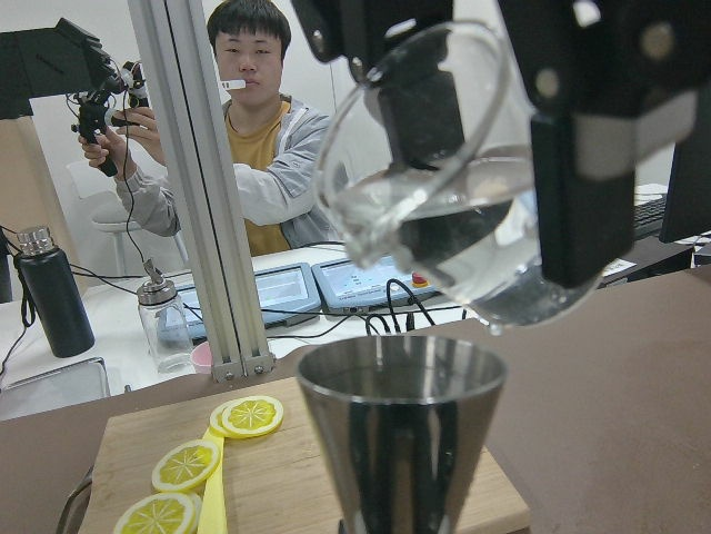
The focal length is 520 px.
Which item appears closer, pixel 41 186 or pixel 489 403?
pixel 489 403

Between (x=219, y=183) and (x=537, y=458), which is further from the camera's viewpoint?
(x=219, y=183)

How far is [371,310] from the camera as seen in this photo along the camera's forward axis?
2.970ft

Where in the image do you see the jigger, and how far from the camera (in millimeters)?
(400, 434), 132 millimeters

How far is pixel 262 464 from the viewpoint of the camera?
0.435 meters

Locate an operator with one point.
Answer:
(261, 124)

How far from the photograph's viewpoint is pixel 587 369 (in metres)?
0.537

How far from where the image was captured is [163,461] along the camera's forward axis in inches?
17.45

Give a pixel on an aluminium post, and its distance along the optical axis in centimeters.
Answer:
(199, 188), 50.4 centimeters

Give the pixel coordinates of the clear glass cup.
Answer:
(444, 210)

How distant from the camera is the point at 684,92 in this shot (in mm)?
86

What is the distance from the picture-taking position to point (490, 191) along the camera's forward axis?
0.407 feet

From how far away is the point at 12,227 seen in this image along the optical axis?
1.039 metres

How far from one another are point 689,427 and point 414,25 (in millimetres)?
453

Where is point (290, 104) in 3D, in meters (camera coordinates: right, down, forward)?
(-0.177, -0.448, 1.397)

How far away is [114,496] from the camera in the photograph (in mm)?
418

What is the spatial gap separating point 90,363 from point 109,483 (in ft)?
1.396

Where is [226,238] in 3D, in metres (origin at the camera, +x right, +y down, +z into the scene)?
(-0.132, -0.032, 0.526)

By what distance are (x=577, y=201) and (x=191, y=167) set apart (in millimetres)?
447

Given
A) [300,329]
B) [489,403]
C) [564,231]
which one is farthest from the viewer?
[300,329]

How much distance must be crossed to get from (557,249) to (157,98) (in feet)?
1.461
